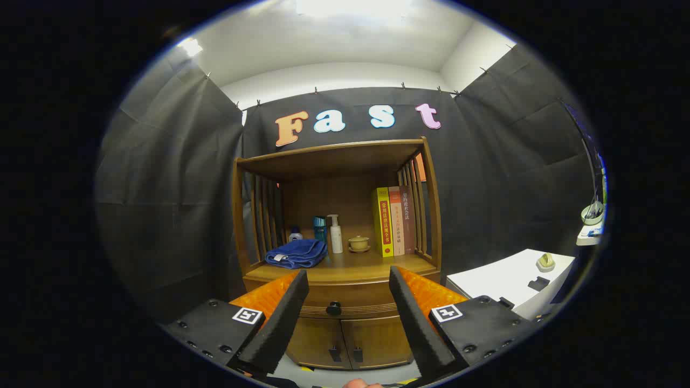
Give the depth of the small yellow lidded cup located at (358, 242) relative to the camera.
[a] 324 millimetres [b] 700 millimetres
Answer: b
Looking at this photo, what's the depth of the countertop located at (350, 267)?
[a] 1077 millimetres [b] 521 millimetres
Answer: b
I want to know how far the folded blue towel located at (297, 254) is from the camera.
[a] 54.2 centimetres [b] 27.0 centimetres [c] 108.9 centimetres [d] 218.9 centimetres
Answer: a
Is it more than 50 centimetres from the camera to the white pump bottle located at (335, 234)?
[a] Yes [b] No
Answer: a
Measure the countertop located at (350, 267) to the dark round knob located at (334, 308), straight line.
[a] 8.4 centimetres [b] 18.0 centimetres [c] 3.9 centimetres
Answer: b
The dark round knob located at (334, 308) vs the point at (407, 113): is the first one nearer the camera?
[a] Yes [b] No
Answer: a
